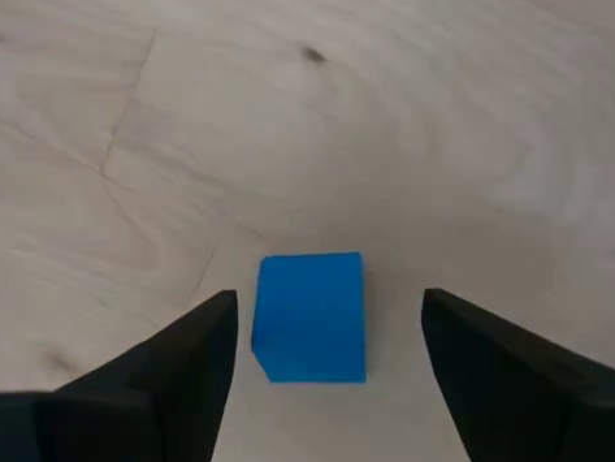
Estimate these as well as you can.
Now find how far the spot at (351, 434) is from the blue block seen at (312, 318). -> 1.9 in
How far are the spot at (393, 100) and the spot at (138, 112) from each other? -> 2.9 in
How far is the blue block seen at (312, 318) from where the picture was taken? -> 4.4 in
